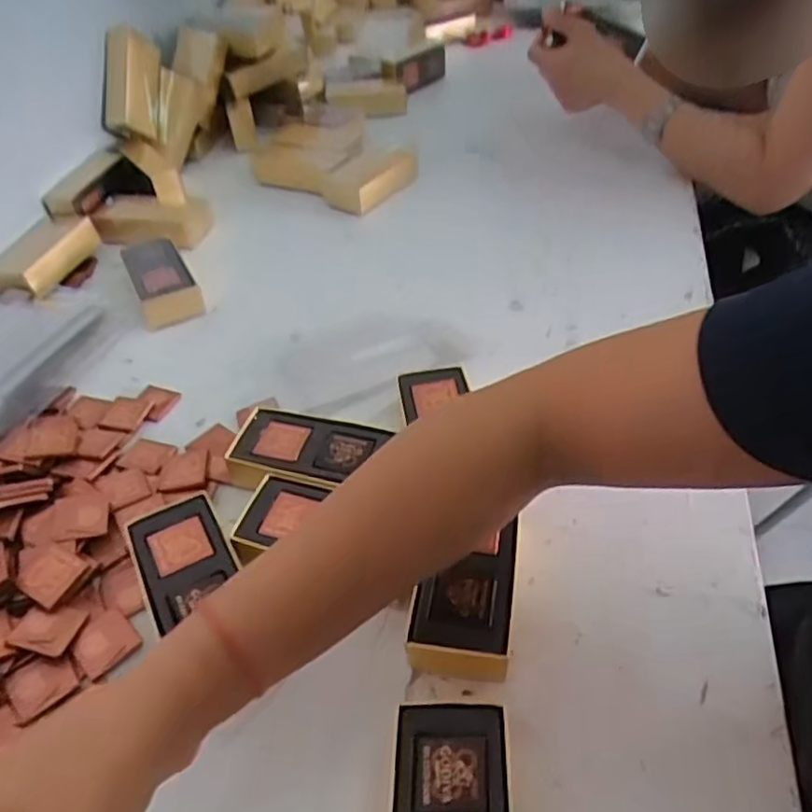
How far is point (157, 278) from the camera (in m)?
0.643
